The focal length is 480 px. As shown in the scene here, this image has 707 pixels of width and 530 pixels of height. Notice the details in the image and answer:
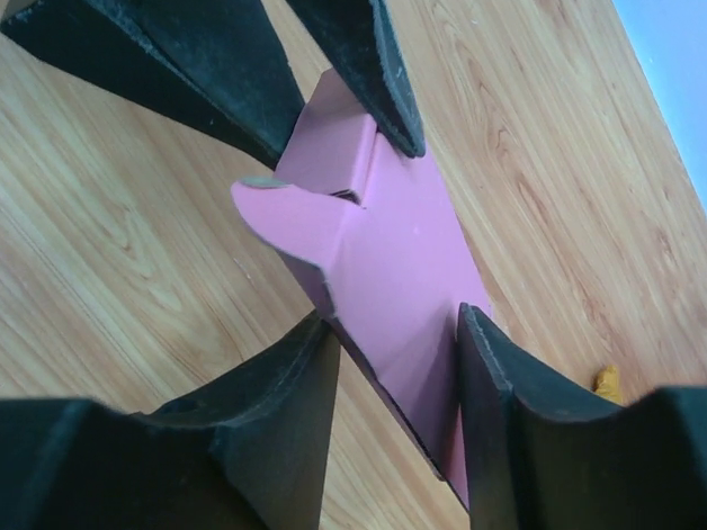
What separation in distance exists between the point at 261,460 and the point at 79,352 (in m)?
0.171

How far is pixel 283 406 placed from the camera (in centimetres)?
7.7

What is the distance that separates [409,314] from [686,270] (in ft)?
1.935

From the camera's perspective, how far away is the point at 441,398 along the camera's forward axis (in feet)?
0.436

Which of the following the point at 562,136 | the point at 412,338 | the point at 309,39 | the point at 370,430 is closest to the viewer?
the point at 412,338

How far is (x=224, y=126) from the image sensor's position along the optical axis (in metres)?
0.116

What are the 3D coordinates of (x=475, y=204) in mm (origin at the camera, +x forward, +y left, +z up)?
(355, -92, 46)

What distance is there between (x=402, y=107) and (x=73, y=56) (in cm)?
6.9

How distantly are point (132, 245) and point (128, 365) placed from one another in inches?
2.04

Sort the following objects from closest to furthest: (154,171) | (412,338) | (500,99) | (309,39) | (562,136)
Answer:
(412,338), (154,171), (309,39), (500,99), (562,136)

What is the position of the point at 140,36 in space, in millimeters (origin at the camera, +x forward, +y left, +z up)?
(97, 41, 44)

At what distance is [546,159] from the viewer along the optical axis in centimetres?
41.9

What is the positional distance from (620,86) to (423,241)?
21.20 inches

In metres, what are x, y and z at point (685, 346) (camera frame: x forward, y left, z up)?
(0.519, -0.379, -0.093)

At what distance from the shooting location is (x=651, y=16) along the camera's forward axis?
1.843ft

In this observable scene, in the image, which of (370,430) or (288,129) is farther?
(370,430)

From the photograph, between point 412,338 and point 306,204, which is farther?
point 412,338

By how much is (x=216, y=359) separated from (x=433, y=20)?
0.966 ft

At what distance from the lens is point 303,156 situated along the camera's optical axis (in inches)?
4.50

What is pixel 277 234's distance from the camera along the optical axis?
0.093 m

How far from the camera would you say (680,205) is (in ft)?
1.903

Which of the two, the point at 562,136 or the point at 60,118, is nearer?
the point at 60,118

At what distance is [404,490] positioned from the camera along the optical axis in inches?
11.02
